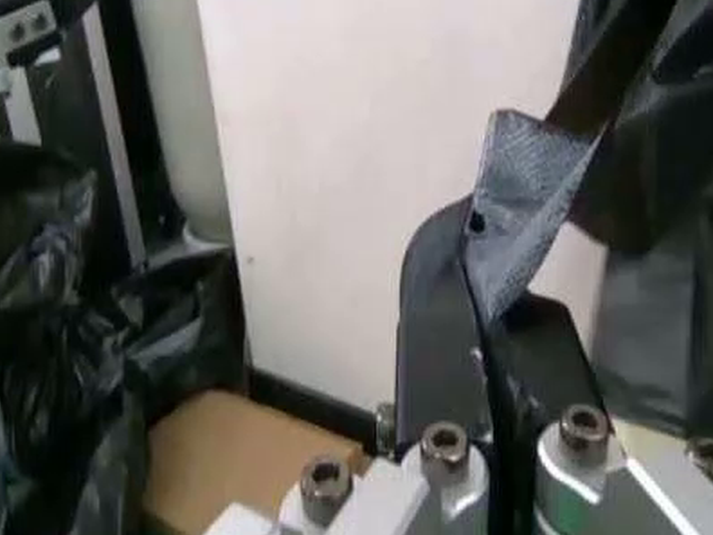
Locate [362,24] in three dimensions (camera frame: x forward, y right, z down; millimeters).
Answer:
(650, 9, -200)

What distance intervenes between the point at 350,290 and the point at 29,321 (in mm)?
407

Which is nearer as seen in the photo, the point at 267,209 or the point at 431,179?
the point at 431,179

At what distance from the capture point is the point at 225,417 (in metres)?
0.830

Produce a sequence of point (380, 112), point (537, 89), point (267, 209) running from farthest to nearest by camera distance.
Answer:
point (267, 209) > point (380, 112) > point (537, 89)

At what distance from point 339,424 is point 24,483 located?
1.264 feet

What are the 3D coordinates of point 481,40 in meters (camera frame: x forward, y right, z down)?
(0.558, 0.122, -0.164)

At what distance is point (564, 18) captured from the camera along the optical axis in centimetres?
50.1

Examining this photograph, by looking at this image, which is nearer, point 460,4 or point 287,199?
point 460,4

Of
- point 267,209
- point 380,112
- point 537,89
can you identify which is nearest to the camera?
point 537,89

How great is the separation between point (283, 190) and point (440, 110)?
0.903ft

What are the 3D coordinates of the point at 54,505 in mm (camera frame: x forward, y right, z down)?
(691, -340, 203)

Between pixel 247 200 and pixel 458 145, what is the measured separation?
0.371m

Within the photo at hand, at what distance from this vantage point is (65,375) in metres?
0.781

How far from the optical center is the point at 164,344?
859 millimetres

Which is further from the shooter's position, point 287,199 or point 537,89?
point 287,199

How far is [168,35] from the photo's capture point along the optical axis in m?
1.164

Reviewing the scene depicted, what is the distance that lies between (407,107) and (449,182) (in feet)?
0.253

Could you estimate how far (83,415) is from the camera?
2.481 feet

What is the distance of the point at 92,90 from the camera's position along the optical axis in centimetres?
116.9

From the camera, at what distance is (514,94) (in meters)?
0.548

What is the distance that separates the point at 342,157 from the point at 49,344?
425 millimetres

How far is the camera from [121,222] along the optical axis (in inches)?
47.99
